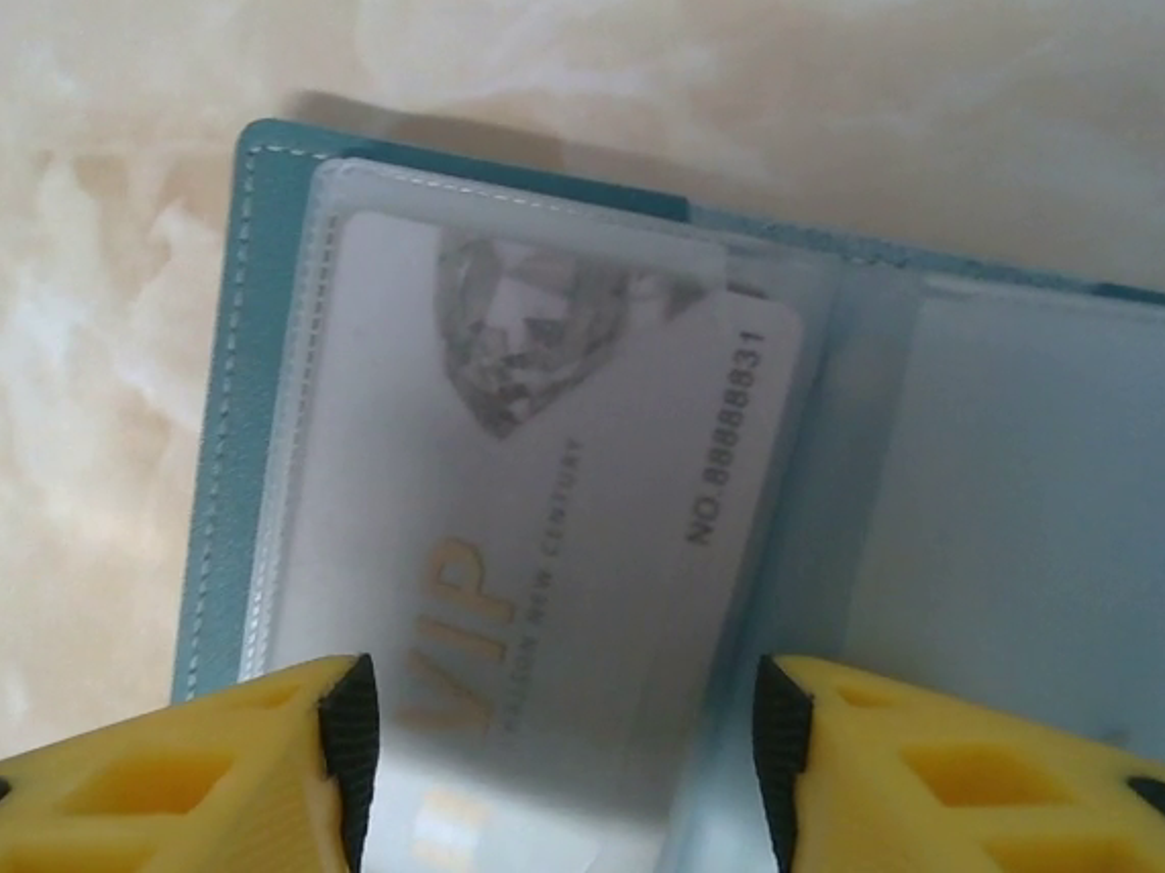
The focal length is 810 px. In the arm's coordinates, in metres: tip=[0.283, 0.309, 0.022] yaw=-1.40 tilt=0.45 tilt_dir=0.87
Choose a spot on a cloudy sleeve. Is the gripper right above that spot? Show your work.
Cloudy sleeve: pixel (349, 231)
Spot straight below the gripper: (577, 680)
Offset right in the picture ≈ -0.028 m
Offset up in the picture ≈ 0.054 m
Picture right, in the arm's axes = (cos(yaw), sin(yaw)) = (cos(-1.40), sin(-1.40)) = (0.170, -0.985)
Picture up, in the arm's axes = (-sin(yaw), cos(yaw)) = (0.985, 0.170)
Move = offset right * picture right + offset up * picture up = -0.028 * (0.170, -0.985) + 0.054 * (0.985, 0.170) = (0.048, 0.037) m
Goal = tip + move = (0.283, 0.309) + (0.048, 0.037) = (0.331, 0.346) m
Length of the move = sqrt(0.048^2 + 0.037^2) = 0.061 m
Lined up (within 0.02 m)? 0.061 >= 0.02, so no
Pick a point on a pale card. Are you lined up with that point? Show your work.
Pale card: pixel (566, 484)
Spot straight below the gripper: (577, 680)
Offset right in the picture ≈ -0.002 m
Offset up in the picture ≈ 0.024 m
Picture right, in the arm's axes = (cos(yaw), sin(yaw)) = (cos(-1.40), sin(-1.40)) = (0.170, -0.985)
Picture up, in the arm's axes = (-sin(yaw), cos(yaw)) = (0.985, 0.170)
Move = offset right * picture right + offset up * picture up = -0.002 * (0.170, -0.985) + 0.024 * (0.985, 0.170) = (0.023, 0.006) m
Goal = tip + move = (0.283, 0.309) + (0.023, 0.006) = (0.306, 0.315) m
Length of the move = sqrt(0.023^2 + 0.006^2) = 0.024 m
Lined up (within 0.02 m)? 0.024 >= 0.02, so no
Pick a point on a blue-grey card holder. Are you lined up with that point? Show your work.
Blue-grey card holder: pixel (239, 402)
Spot straight below the gripper: (577, 680)
Offset right in the picture ≈ -0.050 m
Offset up in the picture ≈ 0.032 m
Picture right, in the arm's axes = (cos(yaw), sin(yaw)) = (cos(-1.40), sin(-1.40)) = (0.170, -0.985)
Picture up, in the arm's axes = (-sin(yaw), cos(yaw)) = (0.985, 0.170)
Move = offset right * picture right + offset up * picture up = -0.050 * (0.170, -0.985) + 0.032 * (0.985, 0.170) = (0.023, 0.055) m
Goal = tip + move = (0.283, 0.309) + (0.023, 0.055) = (0.306, 0.364) m
Length of the move = sqrt(0.023^2 + 0.055^2) = 0.060 m
Lined up (within 0.02 m)? 0.060 >= 0.02, so no
